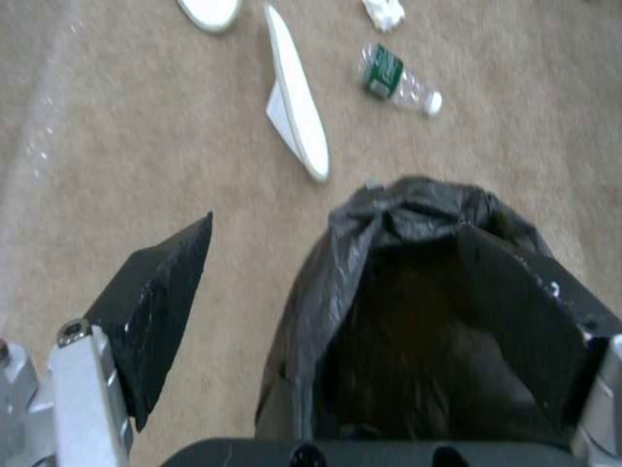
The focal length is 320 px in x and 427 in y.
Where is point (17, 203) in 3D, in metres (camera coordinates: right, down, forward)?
(-0.403, -0.031, 0.429)

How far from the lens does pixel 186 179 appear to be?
1.609 ft

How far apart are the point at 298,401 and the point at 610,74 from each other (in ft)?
3.533

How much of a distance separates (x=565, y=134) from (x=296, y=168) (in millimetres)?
641

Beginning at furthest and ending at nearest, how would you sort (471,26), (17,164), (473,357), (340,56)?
(471,26) > (340,56) > (17,164) > (473,357)

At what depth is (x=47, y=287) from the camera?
1.356ft

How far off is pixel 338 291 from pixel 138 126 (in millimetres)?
436

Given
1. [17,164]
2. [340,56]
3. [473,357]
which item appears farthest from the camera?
[340,56]

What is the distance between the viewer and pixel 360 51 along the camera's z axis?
0.635 metres

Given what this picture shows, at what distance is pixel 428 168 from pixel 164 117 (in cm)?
47.3

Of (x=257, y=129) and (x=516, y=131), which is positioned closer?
(x=257, y=129)

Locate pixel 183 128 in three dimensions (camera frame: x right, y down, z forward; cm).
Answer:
(-20.5, -12.8, 51.0)

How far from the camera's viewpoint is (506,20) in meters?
0.771

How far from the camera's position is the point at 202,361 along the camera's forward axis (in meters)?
0.432

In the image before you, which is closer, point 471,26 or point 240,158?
point 240,158

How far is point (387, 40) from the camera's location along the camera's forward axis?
25.95 inches

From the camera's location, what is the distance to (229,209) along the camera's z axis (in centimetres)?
49.4

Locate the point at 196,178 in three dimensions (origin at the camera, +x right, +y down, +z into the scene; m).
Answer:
(-0.178, -0.065, 0.495)

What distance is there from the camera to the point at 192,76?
0.537 m

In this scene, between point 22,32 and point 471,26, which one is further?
point 471,26

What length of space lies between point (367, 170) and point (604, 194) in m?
0.568

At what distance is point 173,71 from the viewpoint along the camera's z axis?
53.0cm

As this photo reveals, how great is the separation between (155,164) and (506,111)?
0.713 metres
